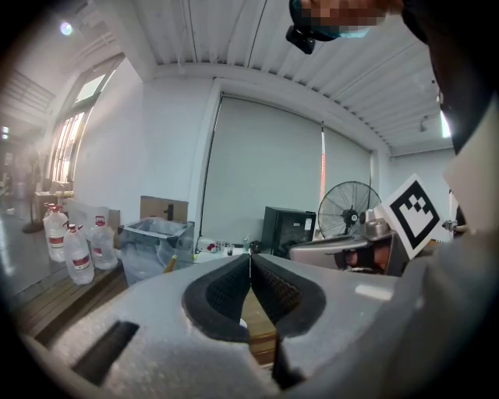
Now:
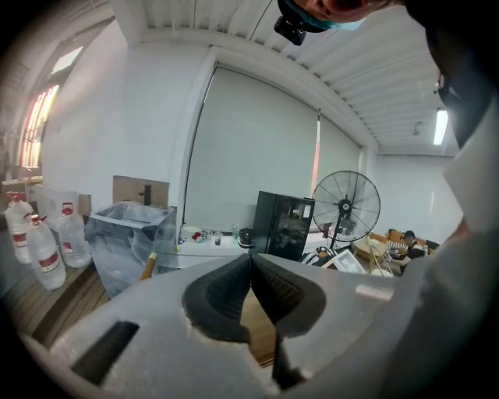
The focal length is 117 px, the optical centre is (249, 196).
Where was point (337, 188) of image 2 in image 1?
[343, 199]
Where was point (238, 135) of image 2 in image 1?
[245, 157]
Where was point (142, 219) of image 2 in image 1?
[165, 231]
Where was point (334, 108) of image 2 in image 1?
[336, 118]
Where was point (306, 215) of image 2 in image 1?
[307, 227]
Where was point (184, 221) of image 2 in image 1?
[201, 234]
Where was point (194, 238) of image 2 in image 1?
[209, 249]
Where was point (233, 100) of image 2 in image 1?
[239, 125]
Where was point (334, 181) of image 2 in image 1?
[340, 192]
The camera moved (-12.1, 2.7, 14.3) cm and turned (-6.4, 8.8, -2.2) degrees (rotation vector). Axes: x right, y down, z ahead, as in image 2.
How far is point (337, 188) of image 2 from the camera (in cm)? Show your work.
In image 1: (343, 199)
Lens distortion: too large to triangulate
Depth by eye ≈ 120.2 cm
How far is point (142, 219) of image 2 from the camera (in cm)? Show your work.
In image 1: (165, 231)
Lens distortion: too large to triangulate
Depth by eye ≈ 74.5 cm
